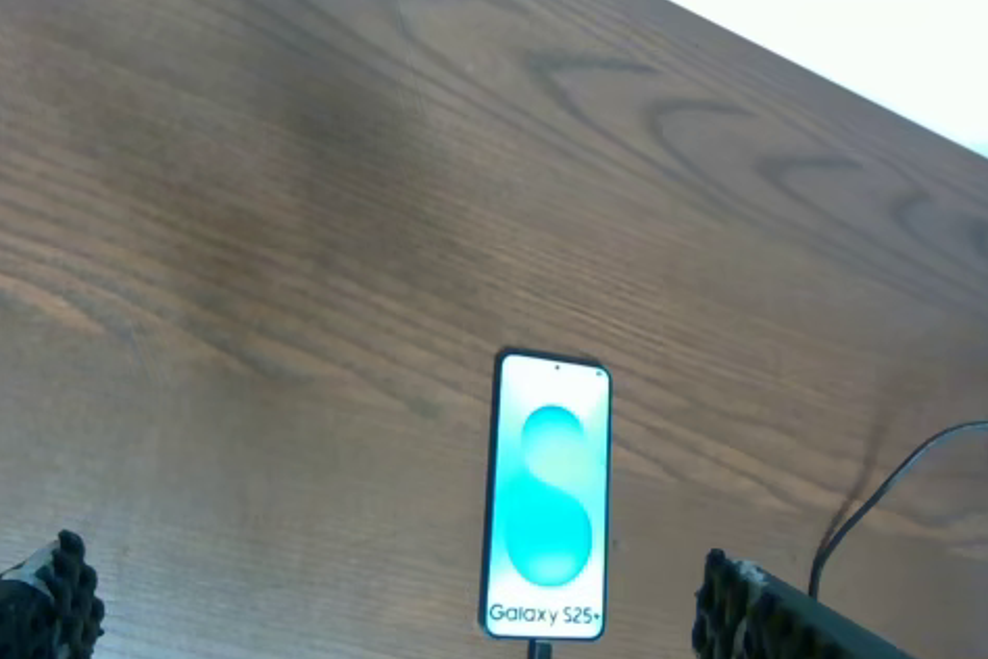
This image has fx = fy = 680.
I need to line up with the phone. How far sideways?
A. right by 8.3 cm
B. left by 8.3 cm
Answer: A. right by 8.3 cm
Along the approach axis only, how far from the fingertips to the phone?
A. 148.8 cm
B. 80.5 cm
C. 23.6 cm
D. 43.6 cm
Answer: C. 23.6 cm
